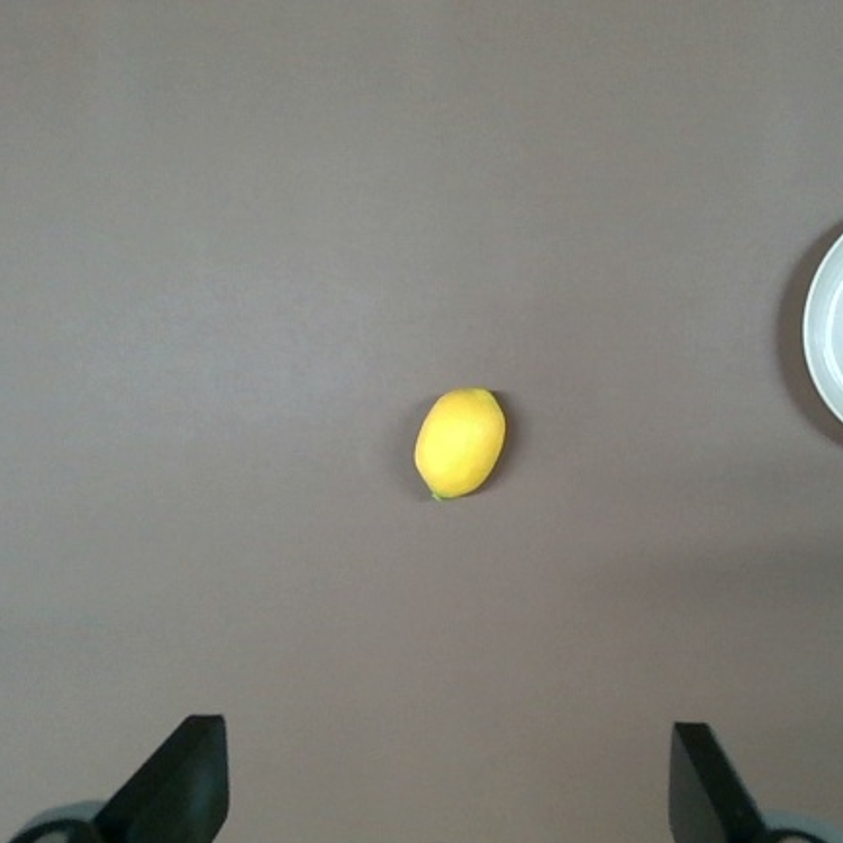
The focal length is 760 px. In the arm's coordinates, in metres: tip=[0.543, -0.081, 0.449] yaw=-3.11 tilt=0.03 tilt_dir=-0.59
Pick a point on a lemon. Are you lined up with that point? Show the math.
Lemon: pixel (459, 445)
Where the gripper would land: (499, 511)
Gap right in the image ≈ -0.027 m
Gap up in the image ≈ 0.056 m
Image right, in the arm's axes = (cos(yaw), sin(yaw)) = (cos(-3.11), sin(-3.11)) = (-1.000, -0.032)
Image up, in the arm's axes = (-sin(yaw), cos(yaw)) = (0.032, -1.000)
Move = gap right × image right + gap up × image up = -0.027 × (-1.000, -0.032) + 0.056 × (0.032, -1.000) = (0.029, -0.055) m
Goal = tip + move = (0.543, -0.081) + (0.029, -0.055) = (0.572, -0.136) m
Distance to move = √(0.029² + (-0.055)²) = 0.062 m
Lined up (within 0.02 m)? 0.062 ≥ 0.02, so no
